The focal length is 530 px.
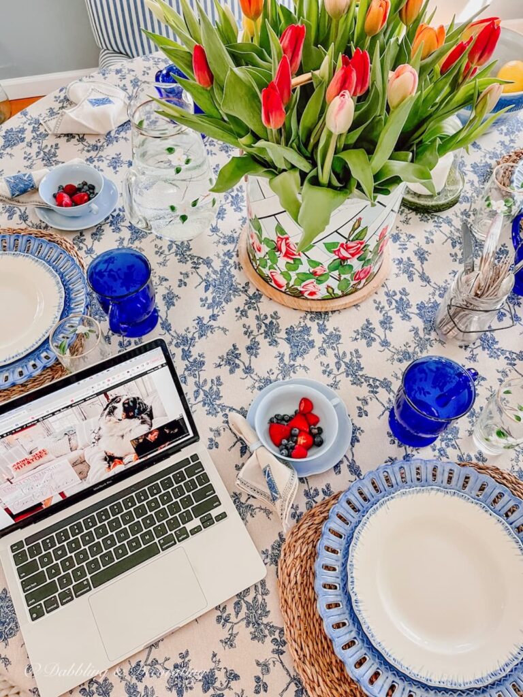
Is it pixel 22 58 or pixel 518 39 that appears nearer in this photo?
pixel 518 39

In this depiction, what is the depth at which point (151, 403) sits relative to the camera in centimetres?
73

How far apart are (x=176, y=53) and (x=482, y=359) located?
26.2 inches

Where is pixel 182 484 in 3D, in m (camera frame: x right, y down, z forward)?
(-0.12, 0.20, 0.78)

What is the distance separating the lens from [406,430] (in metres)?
0.80

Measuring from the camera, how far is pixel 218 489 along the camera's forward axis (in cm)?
78

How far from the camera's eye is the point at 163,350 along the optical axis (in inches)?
27.5

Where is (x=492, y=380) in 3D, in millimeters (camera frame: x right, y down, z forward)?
(382, 54, 884)

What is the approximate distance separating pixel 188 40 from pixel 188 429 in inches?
20.5

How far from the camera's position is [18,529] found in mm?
733

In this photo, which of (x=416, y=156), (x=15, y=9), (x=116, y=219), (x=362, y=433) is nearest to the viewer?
(x=416, y=156)

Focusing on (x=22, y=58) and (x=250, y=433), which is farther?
(x=22, y=58)

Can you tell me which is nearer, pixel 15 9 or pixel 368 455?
pixel 368 455

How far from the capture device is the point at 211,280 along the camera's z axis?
98 cm

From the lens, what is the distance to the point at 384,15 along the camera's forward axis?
634mm

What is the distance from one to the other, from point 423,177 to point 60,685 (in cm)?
75

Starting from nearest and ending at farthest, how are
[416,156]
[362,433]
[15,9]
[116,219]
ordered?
[416,156], [362,433], [116,219], [15,9]

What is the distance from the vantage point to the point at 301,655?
65 centimetres

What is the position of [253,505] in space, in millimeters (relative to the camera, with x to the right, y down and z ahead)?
(-11, 227, 773)

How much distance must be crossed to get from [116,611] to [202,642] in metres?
0.12

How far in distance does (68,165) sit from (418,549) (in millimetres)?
895

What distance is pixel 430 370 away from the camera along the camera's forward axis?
2.79 ft

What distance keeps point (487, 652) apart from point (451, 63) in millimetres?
724
